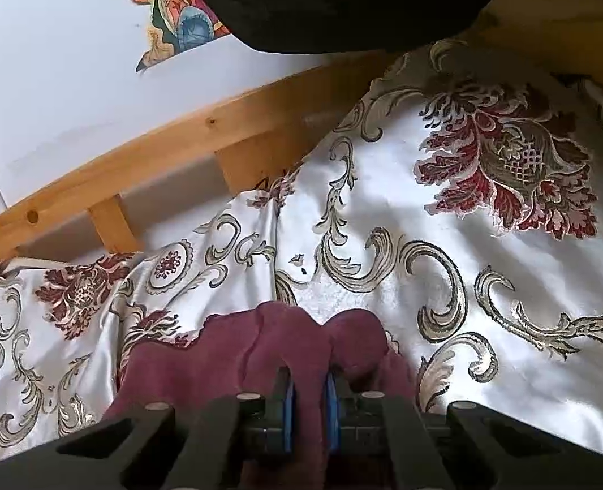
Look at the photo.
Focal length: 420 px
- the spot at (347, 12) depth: 0.248 metres.
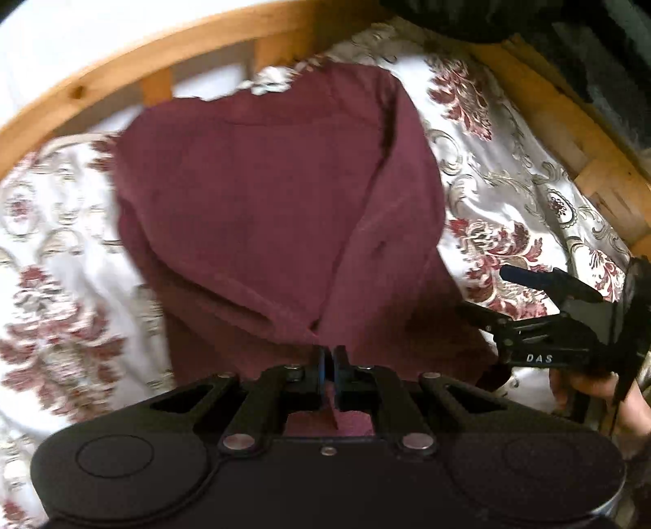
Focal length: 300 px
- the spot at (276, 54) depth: 0.390 metres.
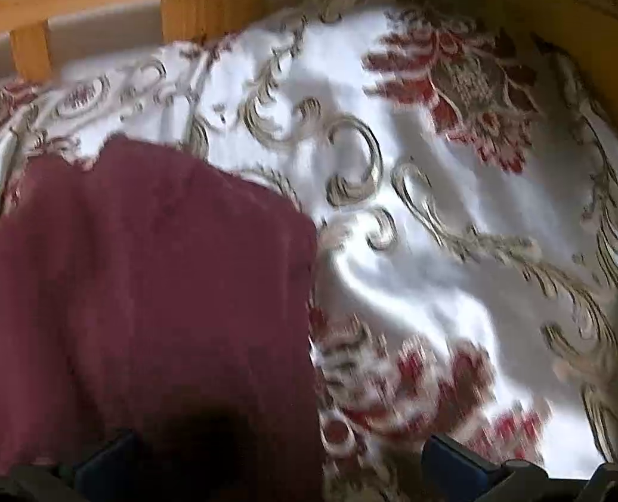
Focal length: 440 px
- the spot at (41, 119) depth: 0.391 metres.
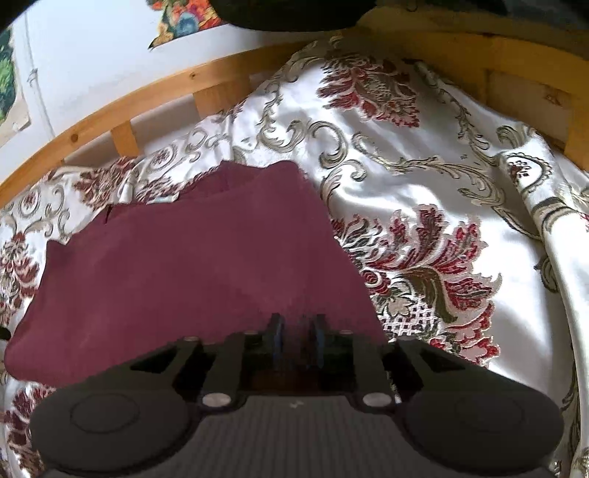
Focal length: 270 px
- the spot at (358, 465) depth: 0.036 metres.
